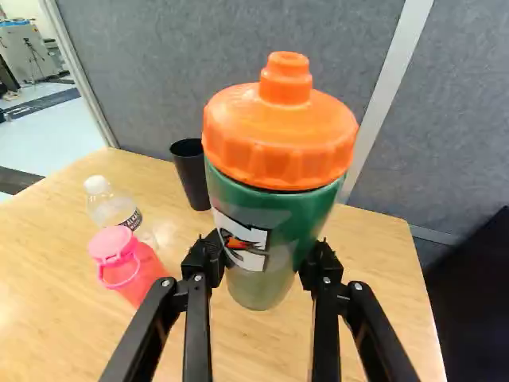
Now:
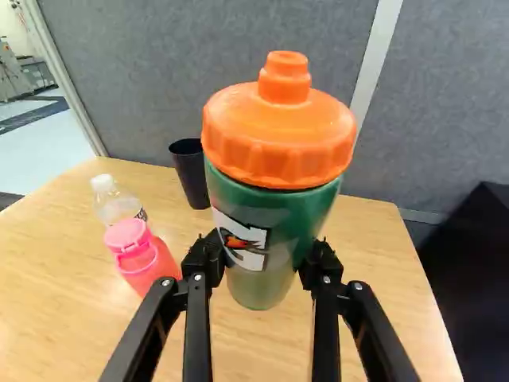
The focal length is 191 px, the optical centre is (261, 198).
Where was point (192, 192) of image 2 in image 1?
[192, 192]
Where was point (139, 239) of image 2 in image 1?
[122, 250]
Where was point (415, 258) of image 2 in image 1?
[422, 284]
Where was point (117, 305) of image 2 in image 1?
[107, 304]
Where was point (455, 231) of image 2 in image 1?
[470, 255]
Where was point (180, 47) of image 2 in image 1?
[189, 41]
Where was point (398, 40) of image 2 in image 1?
[426, 45]
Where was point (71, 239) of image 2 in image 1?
[72, 231]
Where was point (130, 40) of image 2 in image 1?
[140, 32]
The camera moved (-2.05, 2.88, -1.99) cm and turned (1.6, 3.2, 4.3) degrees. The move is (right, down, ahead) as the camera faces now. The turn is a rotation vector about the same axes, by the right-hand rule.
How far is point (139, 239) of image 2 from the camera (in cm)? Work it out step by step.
Match in image 1: (122, 250)
Lens distortion: small
Corrected for the turn = (122, 250) rotated by (-1.6, -3.2, -4.3) degrees = (108, 269)
Disparity in x = 108 - 139 = -31 px
Pixels from centre = 108 - 261 = -153 px
Depth = (focal length · move right - pixels from centre · move ahead) / disparity = (191 · (-2.05) - (-153) · (-1.99)) / (-31) = (-391.55 - 304.47) / (-31) = -696.02 / (-31) = 22.5 cm
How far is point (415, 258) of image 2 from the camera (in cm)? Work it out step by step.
Match in image 1: (422, 284)
Lens distortion: small
Corrected for the turn = (422, 284) rotated by (-1.6, -3.2, -4.3) degrees = (412, 275)
Disparity in y = 275 - 258 = 17 px
Pixels from centre = 275 - 198 = 77 px
Depth = (focal length · move down - pixels from centre · move ahead) / disparity = (191 · 2.88 - 77 · (-1.99)) / 17 = (550.08 - (-153.23)) / 17 = 703.31 / 17 = 41.4 cm
